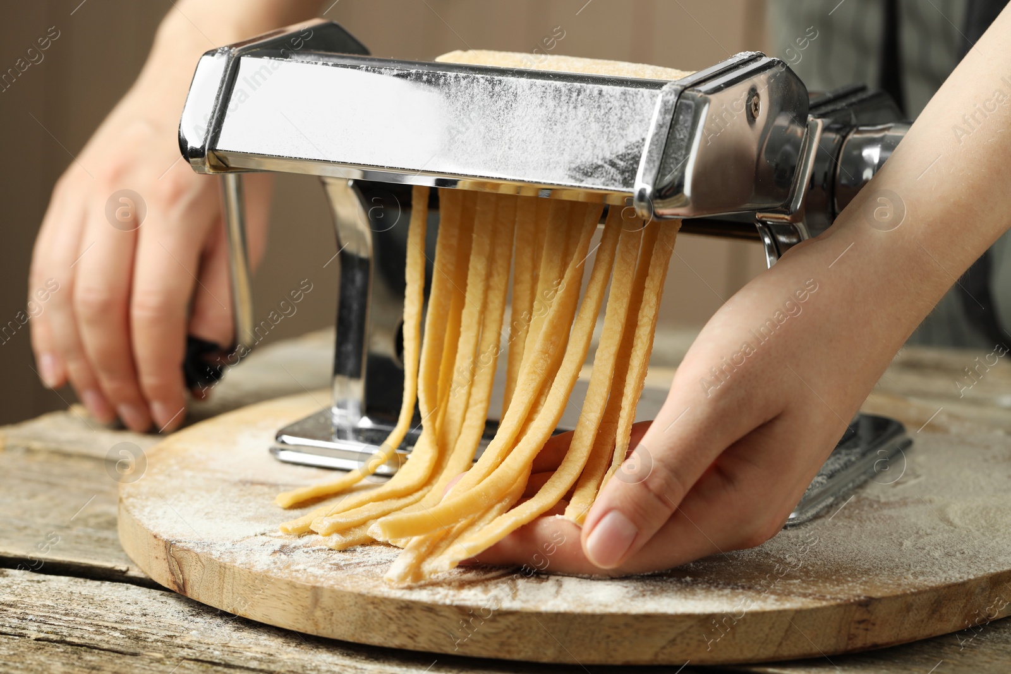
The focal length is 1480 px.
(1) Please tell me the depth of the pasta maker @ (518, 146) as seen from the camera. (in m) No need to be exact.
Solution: 0.43m
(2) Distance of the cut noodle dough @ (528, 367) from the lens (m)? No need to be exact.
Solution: 0.47m
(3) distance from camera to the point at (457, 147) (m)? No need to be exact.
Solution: 0.44m
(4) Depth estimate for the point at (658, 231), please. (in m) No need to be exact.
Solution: 0.46m
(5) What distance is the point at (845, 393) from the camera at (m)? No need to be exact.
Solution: 0.42m
